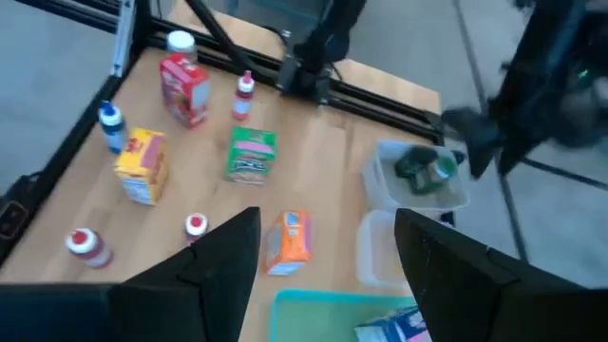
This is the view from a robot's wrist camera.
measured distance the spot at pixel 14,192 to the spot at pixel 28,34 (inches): 65.0
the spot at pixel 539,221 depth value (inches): 78.6
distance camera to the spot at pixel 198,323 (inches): 2.3
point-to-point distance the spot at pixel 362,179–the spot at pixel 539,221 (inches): 77.5
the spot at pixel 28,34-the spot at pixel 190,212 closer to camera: spot at pixel 190,212
